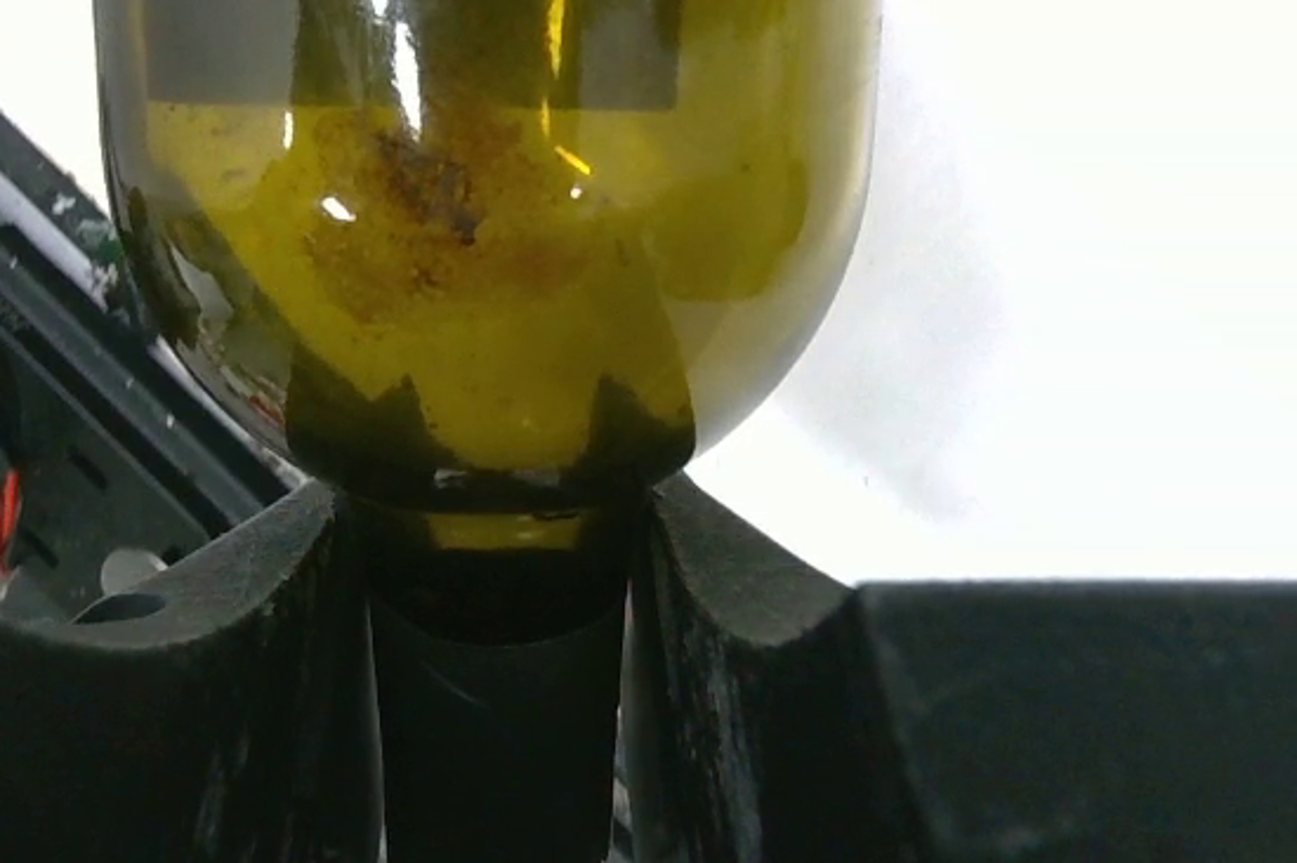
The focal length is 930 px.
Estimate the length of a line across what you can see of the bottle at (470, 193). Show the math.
True span ≈ 7.2 cm
Endpoints: (112, 193), (864, 193)
Apparent span = 864 - 112 = 752 px
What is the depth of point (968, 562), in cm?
18.4
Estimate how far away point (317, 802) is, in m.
0.083
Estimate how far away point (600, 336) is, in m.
0.077
